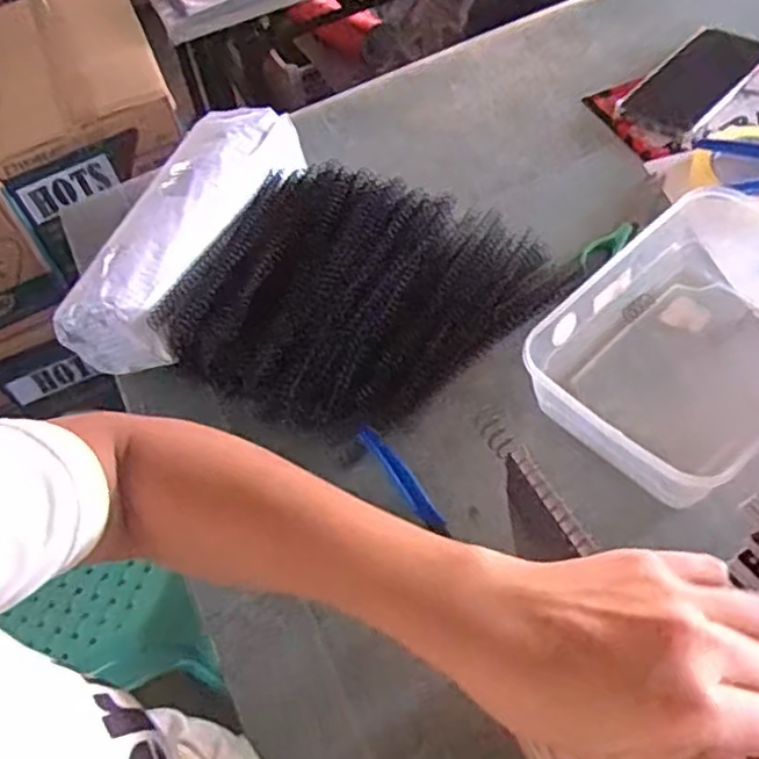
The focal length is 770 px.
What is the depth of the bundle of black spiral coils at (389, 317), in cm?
60.9
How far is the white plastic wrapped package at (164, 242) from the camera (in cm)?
65.8
